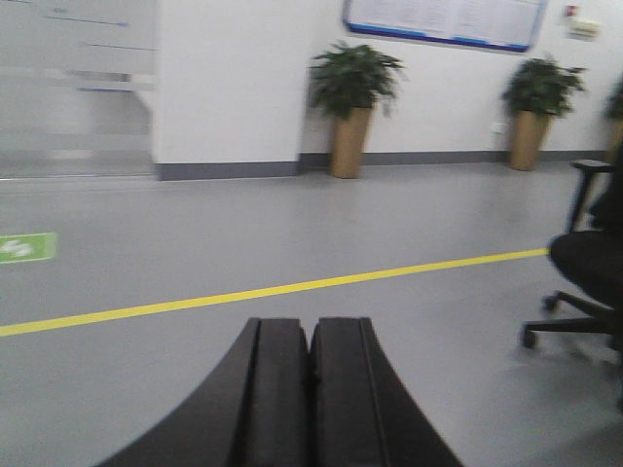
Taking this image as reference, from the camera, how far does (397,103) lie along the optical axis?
3.708m

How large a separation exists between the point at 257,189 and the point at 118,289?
134.8 centimetres

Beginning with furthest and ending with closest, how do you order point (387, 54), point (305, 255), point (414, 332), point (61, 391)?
1. point (387, 54)
2. point (305, 255)
3. point (414, 332)
4. point (61, 391)

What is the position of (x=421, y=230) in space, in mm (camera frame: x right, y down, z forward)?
(629, 98, 2529)

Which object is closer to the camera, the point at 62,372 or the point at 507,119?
the point at 62,372

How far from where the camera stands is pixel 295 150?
10.874 feet

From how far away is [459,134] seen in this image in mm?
3809

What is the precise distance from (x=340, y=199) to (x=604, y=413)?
5.648ft

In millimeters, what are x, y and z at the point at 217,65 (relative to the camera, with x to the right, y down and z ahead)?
(-502, -862, 2834)

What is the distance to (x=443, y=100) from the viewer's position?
12.043 feet

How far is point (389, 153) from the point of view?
3798 millimetres

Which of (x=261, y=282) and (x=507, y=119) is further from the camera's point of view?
(x=507, y=119)

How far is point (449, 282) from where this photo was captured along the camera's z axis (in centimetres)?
208.7

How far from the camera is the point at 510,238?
2581 mm

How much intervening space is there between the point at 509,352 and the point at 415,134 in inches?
92.44

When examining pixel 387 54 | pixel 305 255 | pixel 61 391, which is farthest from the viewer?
pixel 387 54

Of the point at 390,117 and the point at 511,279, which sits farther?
the point at 390,117

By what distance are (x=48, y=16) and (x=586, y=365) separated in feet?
9.452

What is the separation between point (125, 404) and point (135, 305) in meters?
0.491

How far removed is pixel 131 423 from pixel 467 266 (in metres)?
1.548

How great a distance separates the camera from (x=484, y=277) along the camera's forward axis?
7.012ft

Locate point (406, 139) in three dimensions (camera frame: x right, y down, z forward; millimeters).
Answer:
(810, -563, 3748)

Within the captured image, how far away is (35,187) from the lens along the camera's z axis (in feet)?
9.107
